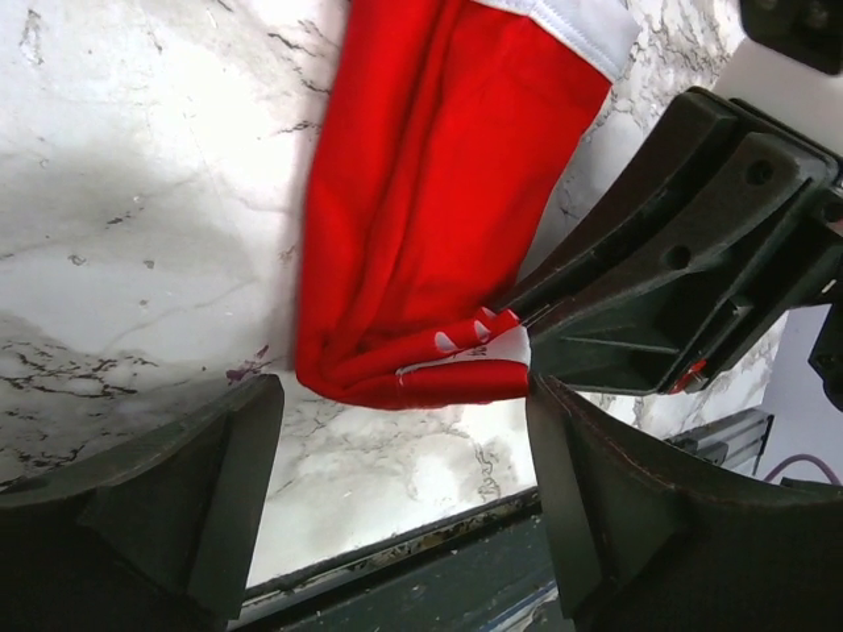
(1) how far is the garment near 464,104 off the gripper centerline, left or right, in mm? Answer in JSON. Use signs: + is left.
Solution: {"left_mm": -19}
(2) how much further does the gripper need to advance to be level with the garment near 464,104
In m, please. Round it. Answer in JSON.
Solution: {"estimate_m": 0.07}
